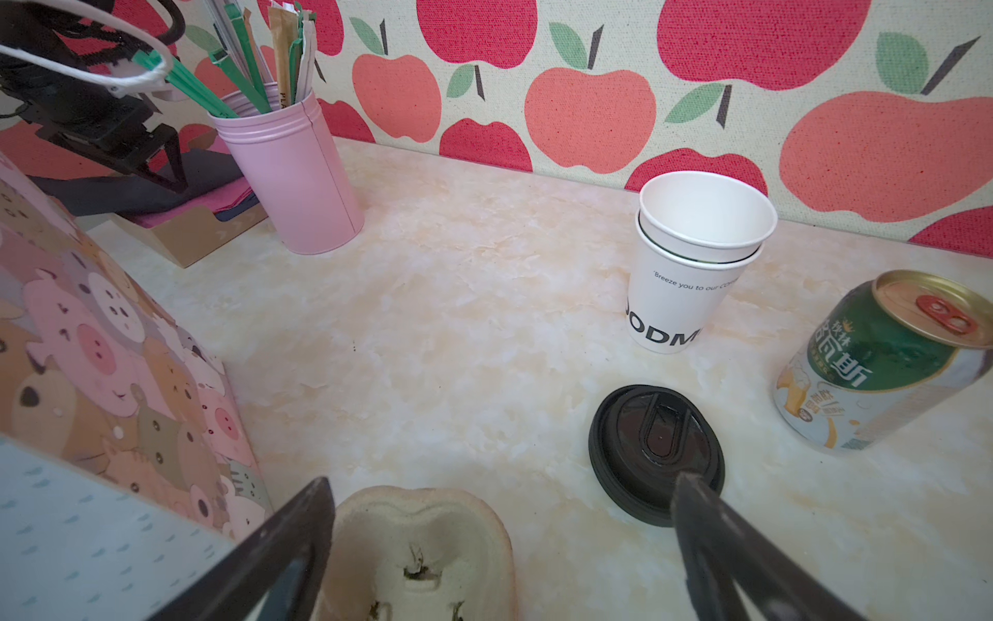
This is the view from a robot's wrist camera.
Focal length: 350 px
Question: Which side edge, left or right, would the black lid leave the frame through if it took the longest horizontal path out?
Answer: Left

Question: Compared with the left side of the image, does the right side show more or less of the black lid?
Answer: More

